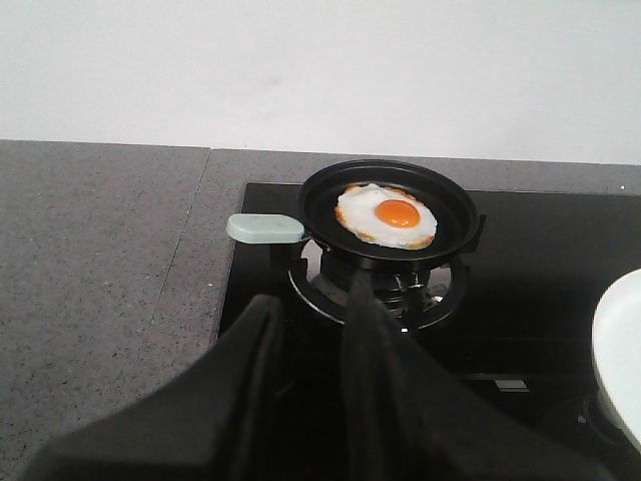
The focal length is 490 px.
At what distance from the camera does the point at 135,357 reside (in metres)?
0.401

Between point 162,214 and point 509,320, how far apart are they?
1.263 ft

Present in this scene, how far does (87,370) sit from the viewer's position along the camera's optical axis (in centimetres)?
38.8

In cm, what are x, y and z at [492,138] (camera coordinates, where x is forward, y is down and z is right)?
(71.4, -11.5, 24.8)

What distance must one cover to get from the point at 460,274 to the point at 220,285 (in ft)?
0.772

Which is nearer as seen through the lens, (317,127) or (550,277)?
(550,277)

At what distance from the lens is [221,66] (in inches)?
25.28

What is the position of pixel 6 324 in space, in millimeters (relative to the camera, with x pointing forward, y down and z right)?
(422, 90, -268)

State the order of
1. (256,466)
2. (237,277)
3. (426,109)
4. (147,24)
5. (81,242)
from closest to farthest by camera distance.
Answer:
(256,466) < (237,277) < (81,242) < (147,24) < (426,109)

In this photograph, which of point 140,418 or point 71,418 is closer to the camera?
point 140,418

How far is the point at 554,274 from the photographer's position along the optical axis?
509 mm

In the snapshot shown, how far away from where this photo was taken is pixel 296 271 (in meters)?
0.471

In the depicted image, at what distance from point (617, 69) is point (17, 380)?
2.490 ft

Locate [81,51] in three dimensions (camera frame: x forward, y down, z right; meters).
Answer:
(0.626, -0.210, -0.303)

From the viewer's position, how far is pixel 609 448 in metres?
0.353

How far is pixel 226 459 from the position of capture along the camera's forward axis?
6.6cm

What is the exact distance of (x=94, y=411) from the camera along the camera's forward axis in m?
0.359

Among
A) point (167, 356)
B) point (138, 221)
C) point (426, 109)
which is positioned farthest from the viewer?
point (426, 109)

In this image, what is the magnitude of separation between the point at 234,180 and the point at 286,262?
0.206 meters

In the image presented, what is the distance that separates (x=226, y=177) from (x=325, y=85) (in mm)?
180

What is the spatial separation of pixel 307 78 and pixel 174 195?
9.14 inches

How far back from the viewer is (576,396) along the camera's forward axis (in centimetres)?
38.8

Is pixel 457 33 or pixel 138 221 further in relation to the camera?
pixel 457 33
